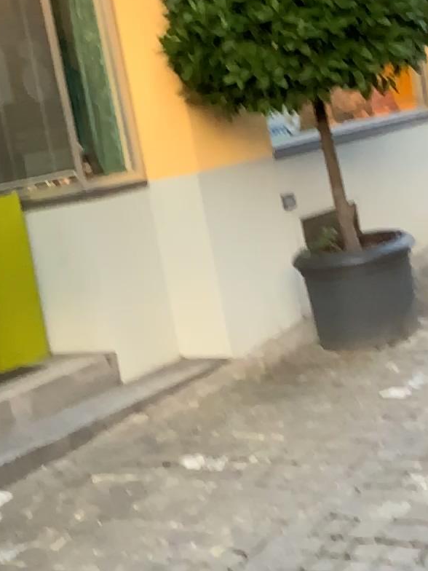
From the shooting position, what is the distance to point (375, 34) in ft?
15.6

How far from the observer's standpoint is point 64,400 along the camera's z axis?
4.93 meters

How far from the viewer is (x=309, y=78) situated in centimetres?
485

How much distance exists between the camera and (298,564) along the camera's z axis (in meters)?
3.23

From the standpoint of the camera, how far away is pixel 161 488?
4021 millimetres

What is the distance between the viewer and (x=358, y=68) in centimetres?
487
